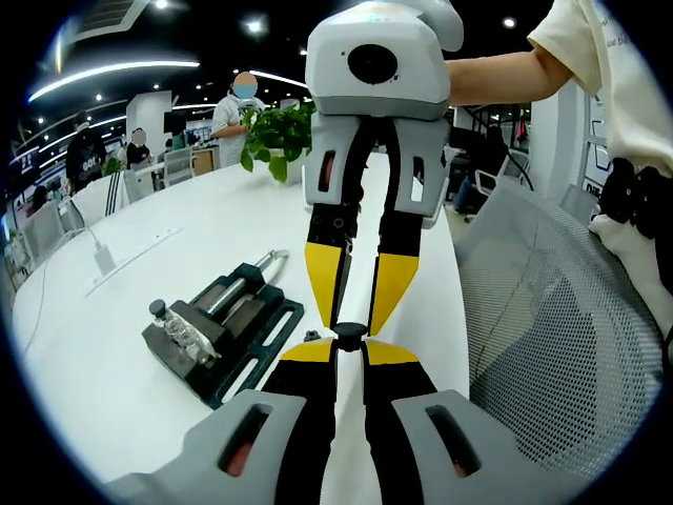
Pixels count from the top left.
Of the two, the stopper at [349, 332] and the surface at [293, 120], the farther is the surface at [293, 120].
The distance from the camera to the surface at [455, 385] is 16 cm.
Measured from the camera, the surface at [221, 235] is 40 cm away.
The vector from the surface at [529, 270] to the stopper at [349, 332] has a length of 23 cm.
